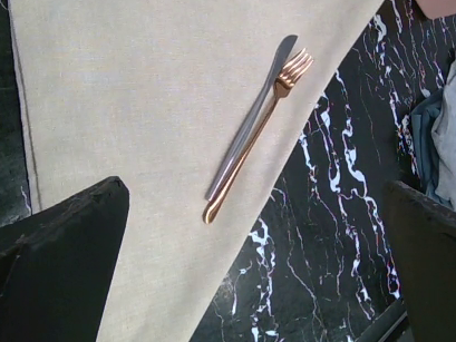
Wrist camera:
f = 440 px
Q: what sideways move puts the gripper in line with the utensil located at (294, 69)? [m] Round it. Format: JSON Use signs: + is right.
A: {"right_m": 0.03}
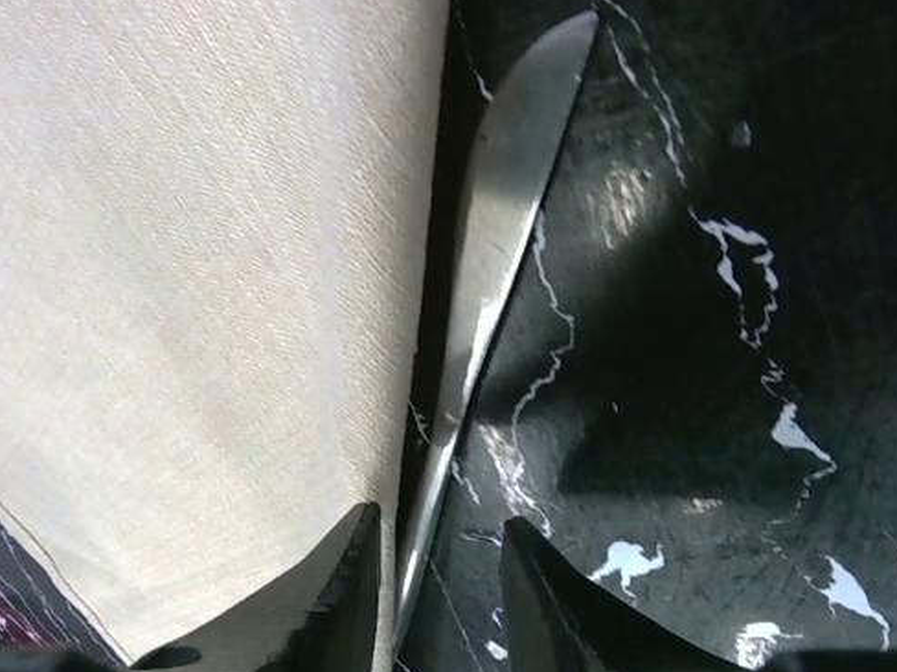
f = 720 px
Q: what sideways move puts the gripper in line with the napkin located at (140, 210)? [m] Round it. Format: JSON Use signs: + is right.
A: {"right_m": -0.07}
